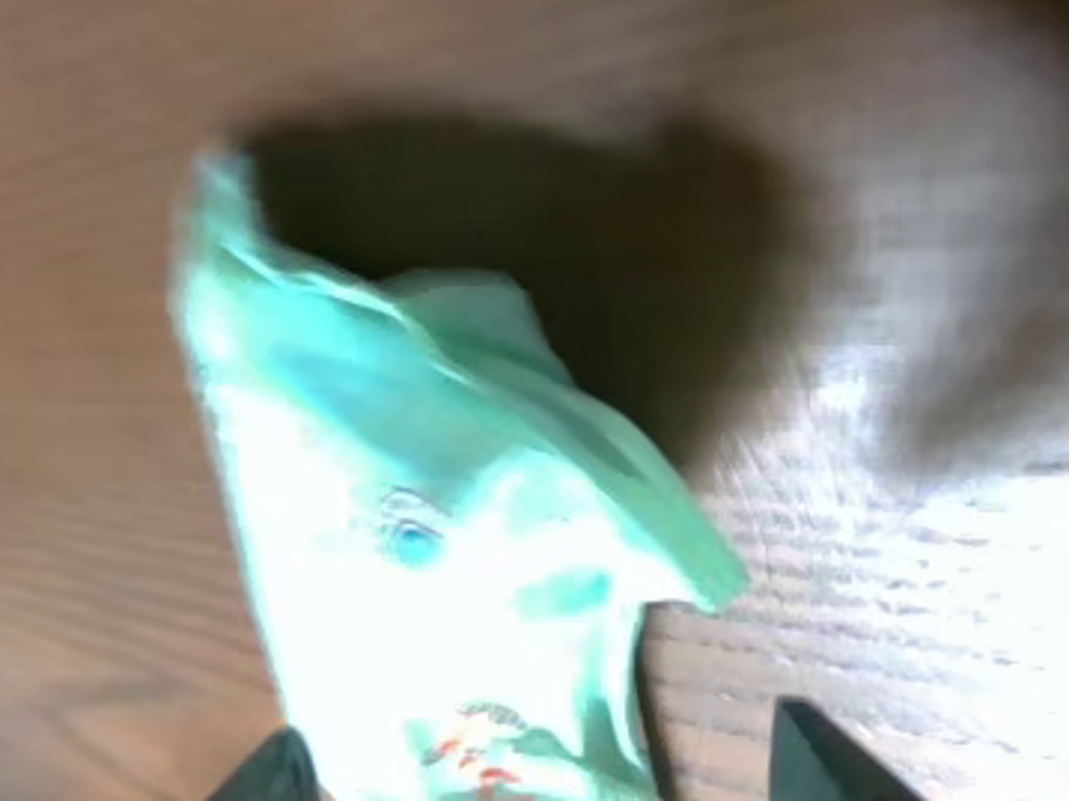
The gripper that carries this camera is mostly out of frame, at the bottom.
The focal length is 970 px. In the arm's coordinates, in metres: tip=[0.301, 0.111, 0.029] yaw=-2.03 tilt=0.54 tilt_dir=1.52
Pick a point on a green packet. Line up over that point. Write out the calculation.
Green packet: pixel (468, 519)
Going straight down, the gripper lands at: (609, 643)
Error right in the image ≈ -0.013 m
Error up in the image ≈ 0.019 m
Image right, in the arm's axes = (cos(yaw), sin(yaw)) = (cos(-2.03), sin(-2.03)) = (-0.443, -0.896)
Image up, in the arm's axes = (-sin(yaw), cos(yaw)) = (0.896, -0.443)
Move = error right × image right + error up × image up = -0.013 × (-0.443, -0.896) + 0.019 × (0.896, -0.443) = (0.023, 0.003) m
New position = tip + move = (0.301, 0.111) + (0.023, 0.003) = (0.324, 0.114) m
Length of the move = √(0.023² + 0.003²) = 0.023 m
Lined up already (within 0.02 m)? 0.023 ≥ 0.02, so no
